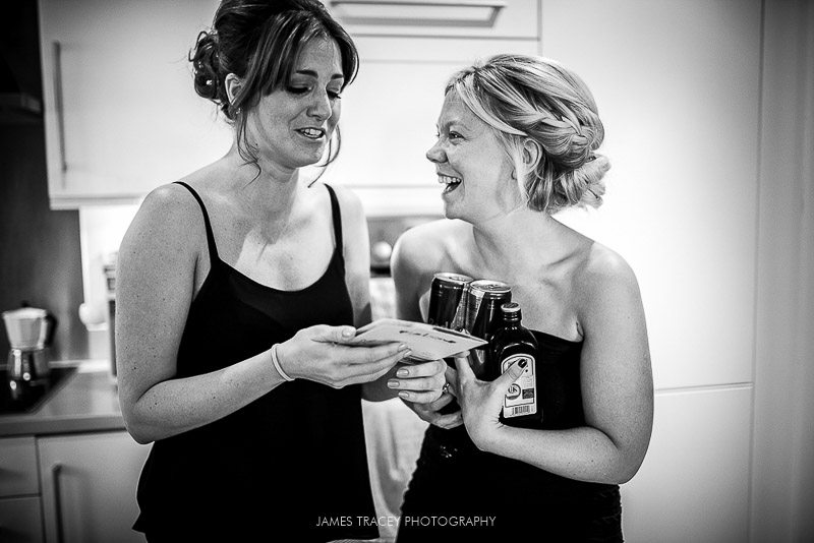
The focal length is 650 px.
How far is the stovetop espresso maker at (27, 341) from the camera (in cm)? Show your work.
Edge pixels: (25, 306), (33, 384)
Physical span ≈ 22.9 cm
Span in the image = √((33 − 25)² + (384 − 306)²) = 78 px
Distance = focal length × physical span ÷ span in the image = 650 × 22.9 ÷ 78 = 190.8 cm
